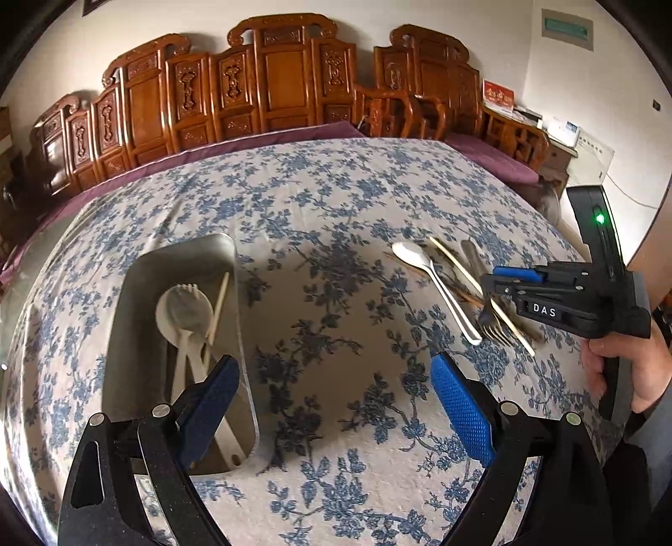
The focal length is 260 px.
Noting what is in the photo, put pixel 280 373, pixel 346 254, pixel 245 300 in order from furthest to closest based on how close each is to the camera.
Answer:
1. pixel 346 254
2. pixel 245 300
3. pixel 280 373

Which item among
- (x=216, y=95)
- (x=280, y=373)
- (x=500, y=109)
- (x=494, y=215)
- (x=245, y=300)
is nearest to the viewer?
(x=280, y=373)

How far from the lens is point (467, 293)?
25.4 cm

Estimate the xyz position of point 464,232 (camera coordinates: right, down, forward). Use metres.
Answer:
(0.183, -0.076, 0.329)

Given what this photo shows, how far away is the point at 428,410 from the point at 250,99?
127.8 centimetres

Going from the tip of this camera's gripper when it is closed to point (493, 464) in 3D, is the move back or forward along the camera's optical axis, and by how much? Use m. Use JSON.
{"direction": "back", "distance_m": 0.085}

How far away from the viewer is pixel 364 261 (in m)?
0.281

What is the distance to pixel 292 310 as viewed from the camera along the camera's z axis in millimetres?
237

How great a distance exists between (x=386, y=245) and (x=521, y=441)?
0.879 ft

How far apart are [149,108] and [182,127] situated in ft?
0.780

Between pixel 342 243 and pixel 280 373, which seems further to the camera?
pixel 342 243

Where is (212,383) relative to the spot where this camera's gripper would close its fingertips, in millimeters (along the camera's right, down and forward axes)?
(-47, 3, -45)

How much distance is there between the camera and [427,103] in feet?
2.271

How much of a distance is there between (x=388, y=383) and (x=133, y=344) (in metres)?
0.225

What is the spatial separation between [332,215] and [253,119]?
0.990 m

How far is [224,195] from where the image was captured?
0.385 m

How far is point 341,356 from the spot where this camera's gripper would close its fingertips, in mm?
80

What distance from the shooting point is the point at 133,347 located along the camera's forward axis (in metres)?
0.173

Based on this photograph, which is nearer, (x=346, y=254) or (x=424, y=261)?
(x=424, y=261)

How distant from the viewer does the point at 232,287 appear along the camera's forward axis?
249mm

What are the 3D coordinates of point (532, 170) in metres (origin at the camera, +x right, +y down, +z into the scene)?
(0.918, -0.538, 0.855)

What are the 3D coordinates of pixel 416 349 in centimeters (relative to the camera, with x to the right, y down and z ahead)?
(7.0, 5.5, 21.1)

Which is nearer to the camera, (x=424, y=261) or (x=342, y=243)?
(x=424, y=261)

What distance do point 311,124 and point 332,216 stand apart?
98.2 centimetres

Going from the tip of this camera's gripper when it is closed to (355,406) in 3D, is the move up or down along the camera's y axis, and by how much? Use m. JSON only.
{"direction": "down", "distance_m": 0.056}

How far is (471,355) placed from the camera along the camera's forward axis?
205 mm

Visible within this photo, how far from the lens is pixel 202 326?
20.5 centimetres
